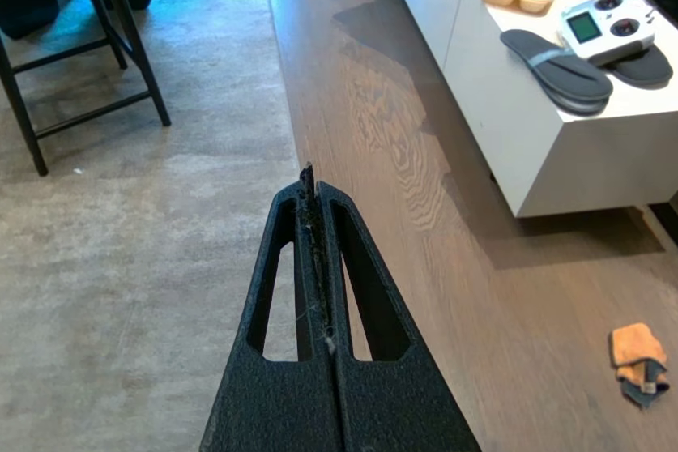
Prompt: Jaw opening for the cloth located at column 638, row 354 in m?
Response: 0.102 m.

Prompt: Could you tell me how long the cloth located at column 638, row 354 is in the real world in m?
Response: 0.162 m.

